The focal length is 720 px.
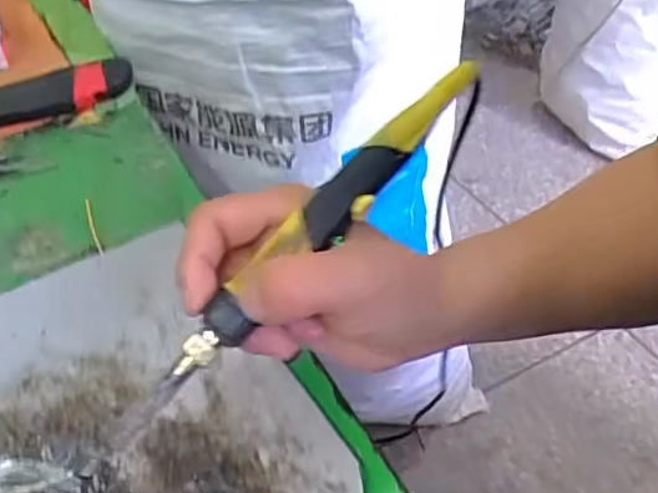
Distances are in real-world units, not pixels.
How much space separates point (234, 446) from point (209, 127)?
351 millimetres

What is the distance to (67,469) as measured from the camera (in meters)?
0.304

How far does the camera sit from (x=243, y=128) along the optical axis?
23.11 inches

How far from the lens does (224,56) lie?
0.545 meters

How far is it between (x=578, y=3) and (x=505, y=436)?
2.844 feet

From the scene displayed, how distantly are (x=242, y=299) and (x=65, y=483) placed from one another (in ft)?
0.393

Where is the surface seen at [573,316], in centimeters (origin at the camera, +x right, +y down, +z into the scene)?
(11.9, 3.4, 35.1)

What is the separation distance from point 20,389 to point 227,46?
30.4 cm

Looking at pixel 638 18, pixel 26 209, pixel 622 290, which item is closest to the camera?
pixel 622 290

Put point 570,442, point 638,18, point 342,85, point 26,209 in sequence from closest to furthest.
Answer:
point 26,209
point 342,85
point 570,442
point 638,18

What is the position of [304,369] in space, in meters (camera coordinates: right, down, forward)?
(-0.011, 0.058, 0.338)

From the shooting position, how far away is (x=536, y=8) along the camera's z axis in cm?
181.1

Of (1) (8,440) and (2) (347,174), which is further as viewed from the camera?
(1) (8,440)

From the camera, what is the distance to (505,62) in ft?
6.064

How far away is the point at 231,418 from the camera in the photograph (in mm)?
321

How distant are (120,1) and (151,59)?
1.96 inches

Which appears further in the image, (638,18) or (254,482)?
(638,18)

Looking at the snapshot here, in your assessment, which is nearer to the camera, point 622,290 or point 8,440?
point 8,440

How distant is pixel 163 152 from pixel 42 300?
15.2 centimetres

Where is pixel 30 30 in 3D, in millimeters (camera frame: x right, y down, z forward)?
(-254, -184, 612)

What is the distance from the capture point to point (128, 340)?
0.356m

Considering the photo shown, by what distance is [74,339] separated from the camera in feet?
1.169

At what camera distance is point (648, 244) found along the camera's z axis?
0.362 metres
